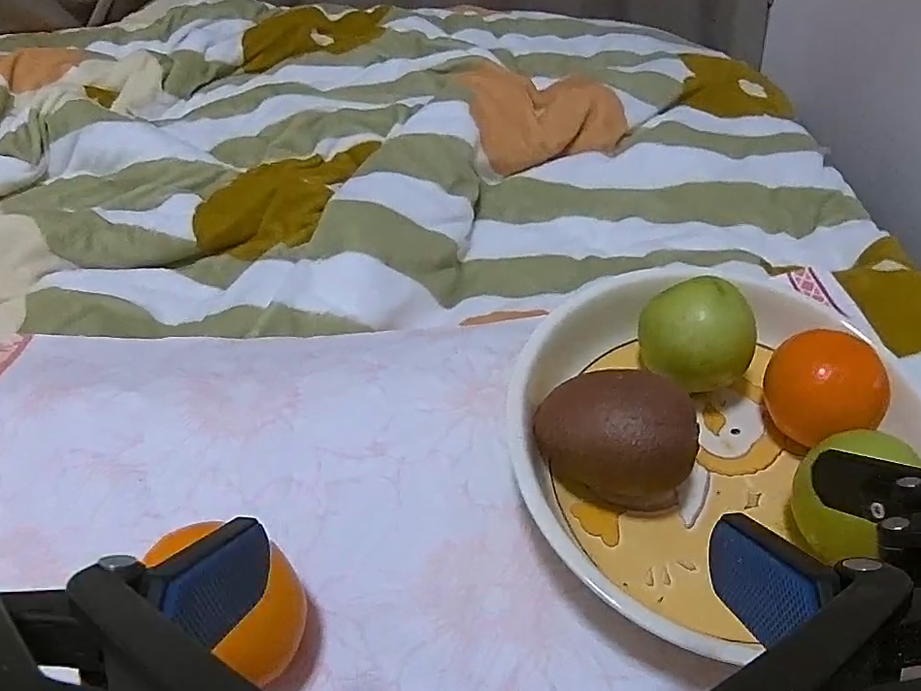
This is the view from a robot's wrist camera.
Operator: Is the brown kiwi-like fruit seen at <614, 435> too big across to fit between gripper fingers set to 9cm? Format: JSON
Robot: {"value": false}
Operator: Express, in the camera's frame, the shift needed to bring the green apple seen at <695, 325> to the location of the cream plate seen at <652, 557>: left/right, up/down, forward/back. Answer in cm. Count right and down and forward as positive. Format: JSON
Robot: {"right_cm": -2.5, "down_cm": 9.0, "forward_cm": -3.4}
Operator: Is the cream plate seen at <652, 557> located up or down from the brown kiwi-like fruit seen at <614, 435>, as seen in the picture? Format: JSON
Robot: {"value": "down"}
